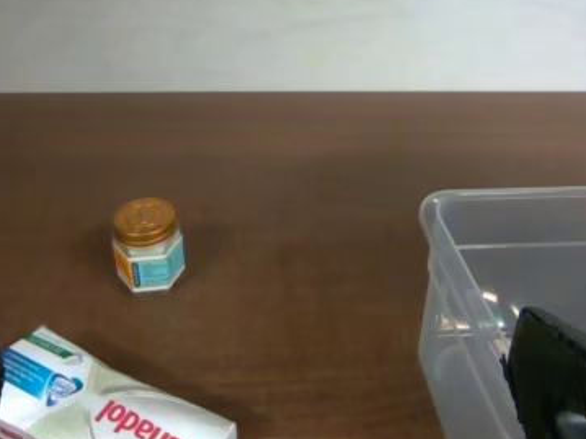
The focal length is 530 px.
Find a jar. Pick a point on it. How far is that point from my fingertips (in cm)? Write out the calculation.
Where the fingertips would meet: at (254, 340), depth ≈ 9.5 cm
Jar: at (147, 235), depth ≈ 32.4 cm
Ahead = object depth − fingertip depth = 32.4 − 9.5 = 22.9 cm
Right of the fingertips ≈ -6.7 cm
Down from the fingertips ≈ 1.7 cm
Distance = √(ahead² + right² + down²) = √(22.9² + (-6.7)² + 1.7²) = 23.9 cm
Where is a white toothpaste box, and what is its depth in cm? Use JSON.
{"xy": [74, 403], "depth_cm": 23.8}
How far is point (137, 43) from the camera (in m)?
0.603
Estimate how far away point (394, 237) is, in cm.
39.6
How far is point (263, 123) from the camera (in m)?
0.559
